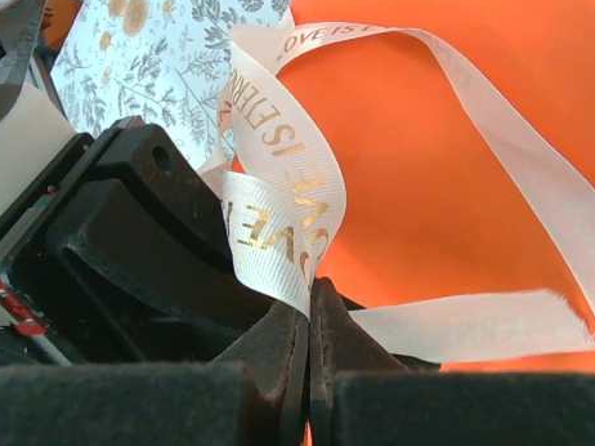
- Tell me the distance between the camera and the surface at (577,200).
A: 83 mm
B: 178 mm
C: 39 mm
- B
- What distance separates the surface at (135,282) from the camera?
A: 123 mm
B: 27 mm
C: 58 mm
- A
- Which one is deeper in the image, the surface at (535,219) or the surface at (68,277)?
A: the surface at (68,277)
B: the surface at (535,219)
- B
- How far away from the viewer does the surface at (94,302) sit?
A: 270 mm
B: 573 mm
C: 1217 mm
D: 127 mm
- D
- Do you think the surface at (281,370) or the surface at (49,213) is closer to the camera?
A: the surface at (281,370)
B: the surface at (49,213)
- A
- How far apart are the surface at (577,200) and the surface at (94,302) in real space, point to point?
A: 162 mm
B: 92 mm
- A
